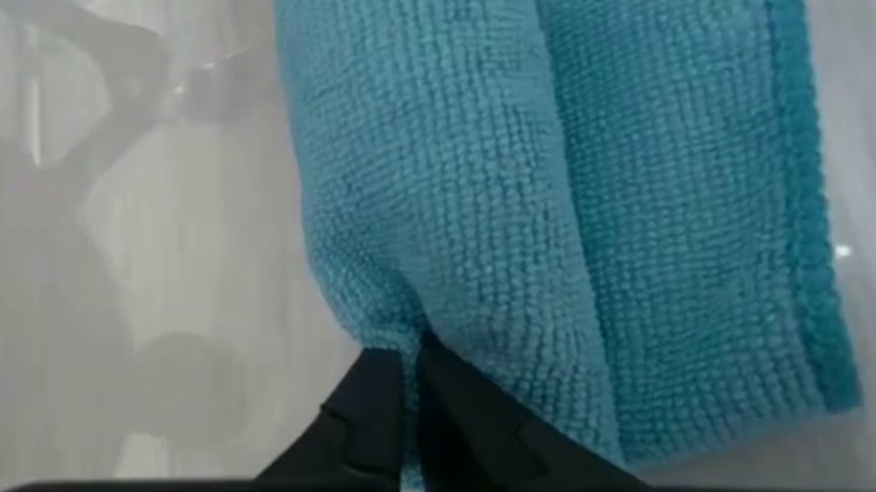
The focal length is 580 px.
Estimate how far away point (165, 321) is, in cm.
16.8
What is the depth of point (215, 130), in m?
0.17
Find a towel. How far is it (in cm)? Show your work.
Location: (514, 204)
Edge pixels: (305, 225), (818, 150)
Apparent span = sqrt((818 - 305)**2 + (225 - 150)**2) = 518 px
Physical span ~ 8.9 cm
Depth = focal length * physical span / apparent span = 580 * 8.9 / 518 = 10.0 cm
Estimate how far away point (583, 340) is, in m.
0.10
